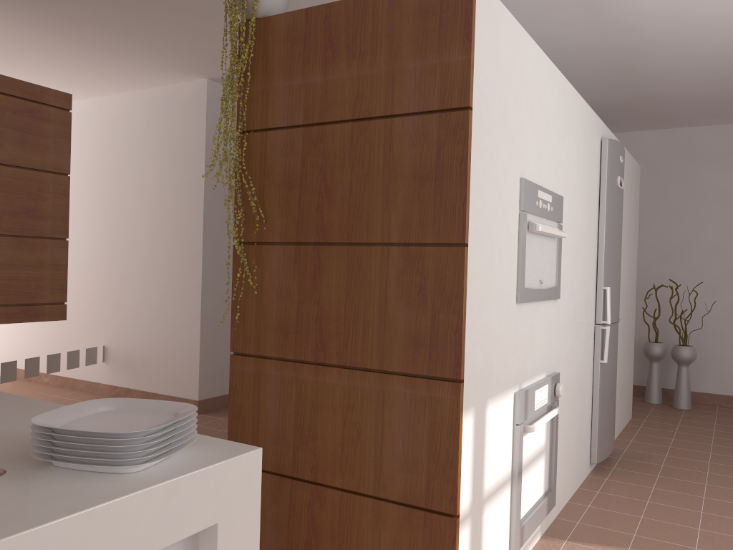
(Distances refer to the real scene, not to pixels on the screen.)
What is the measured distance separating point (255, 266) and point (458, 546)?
1127 millimetres

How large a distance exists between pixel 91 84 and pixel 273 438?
3.89 meters

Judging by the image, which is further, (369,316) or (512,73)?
(512,73)

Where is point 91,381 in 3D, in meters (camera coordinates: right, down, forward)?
(-2.33, 0.90, 5.37)

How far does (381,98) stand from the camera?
200cm

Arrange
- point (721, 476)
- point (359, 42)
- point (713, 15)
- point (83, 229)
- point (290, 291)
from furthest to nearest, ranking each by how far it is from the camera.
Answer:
1. point (83, 229)
2. point (721, 476)
3. point (713, 15)
4. point (290, 291)
5. point (359, 42)

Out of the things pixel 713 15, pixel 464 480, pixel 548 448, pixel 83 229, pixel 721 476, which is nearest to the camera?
pixel 464 480

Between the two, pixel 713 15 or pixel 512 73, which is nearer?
pixel 512 73

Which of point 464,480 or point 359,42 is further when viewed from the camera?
point 359,42

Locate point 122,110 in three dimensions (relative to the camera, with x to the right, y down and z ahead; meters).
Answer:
(-1.99, -1.34, 5.19)

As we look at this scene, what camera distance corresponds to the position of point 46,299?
328 cm

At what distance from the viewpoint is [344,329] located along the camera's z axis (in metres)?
2.07

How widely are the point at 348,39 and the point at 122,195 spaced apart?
3668 mm

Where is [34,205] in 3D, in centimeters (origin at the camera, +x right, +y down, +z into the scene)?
(-168, -35, 321)

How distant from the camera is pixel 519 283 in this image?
90.4 inches

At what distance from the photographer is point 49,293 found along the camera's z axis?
329 centimetres

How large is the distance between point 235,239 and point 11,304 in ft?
5.30

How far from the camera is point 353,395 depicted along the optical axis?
6.71 feet

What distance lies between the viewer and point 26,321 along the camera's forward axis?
10.5 feet

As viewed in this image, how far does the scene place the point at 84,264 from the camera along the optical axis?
5.42 m

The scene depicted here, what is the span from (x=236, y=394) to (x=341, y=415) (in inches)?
17.7

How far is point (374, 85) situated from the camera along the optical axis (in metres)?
2.02

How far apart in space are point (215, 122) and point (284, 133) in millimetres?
2830
